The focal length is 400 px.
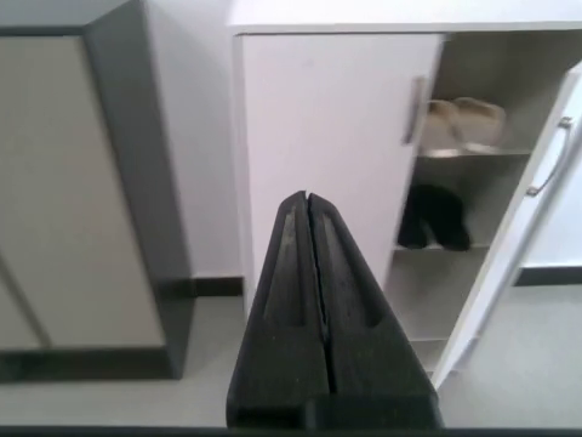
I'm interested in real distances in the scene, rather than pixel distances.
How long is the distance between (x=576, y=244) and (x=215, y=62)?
1084mm

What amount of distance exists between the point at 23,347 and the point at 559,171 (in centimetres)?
104.6

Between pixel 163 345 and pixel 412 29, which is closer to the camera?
pixel 412 29

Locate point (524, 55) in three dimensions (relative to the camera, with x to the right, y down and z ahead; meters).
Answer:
(0.395, -0.278, 0.708)

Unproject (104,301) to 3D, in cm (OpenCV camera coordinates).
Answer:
(-35.2, 15.6, 74.6)

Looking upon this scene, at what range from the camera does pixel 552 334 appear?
1069mm

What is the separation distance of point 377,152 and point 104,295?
1.795 ft

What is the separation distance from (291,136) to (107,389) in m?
0.755

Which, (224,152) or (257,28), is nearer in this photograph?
(257,28)

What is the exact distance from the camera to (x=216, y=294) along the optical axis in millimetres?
1126

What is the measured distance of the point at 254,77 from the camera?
50.5 cm

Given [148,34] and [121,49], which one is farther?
[148,34]

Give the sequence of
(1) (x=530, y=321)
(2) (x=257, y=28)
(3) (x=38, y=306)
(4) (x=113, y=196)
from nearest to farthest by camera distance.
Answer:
(2) (x=257, y=28)
(4) (x=113, y=196)
(3) (x=38, y=306)
(1) (x=530, y=321)

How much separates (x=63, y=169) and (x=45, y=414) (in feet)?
2.042

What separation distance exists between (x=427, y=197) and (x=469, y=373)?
1.459ft

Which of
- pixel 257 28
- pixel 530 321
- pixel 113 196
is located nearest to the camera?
pixel 257 28

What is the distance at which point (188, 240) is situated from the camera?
101.6cm

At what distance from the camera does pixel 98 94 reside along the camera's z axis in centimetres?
50.6

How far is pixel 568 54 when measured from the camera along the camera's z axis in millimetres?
605

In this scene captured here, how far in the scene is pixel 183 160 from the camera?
2.899 feet

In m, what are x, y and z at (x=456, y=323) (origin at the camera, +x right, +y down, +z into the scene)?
(0.340, 0.217, 0.851)

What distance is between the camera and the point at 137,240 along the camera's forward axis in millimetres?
657

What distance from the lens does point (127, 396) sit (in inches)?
35.76
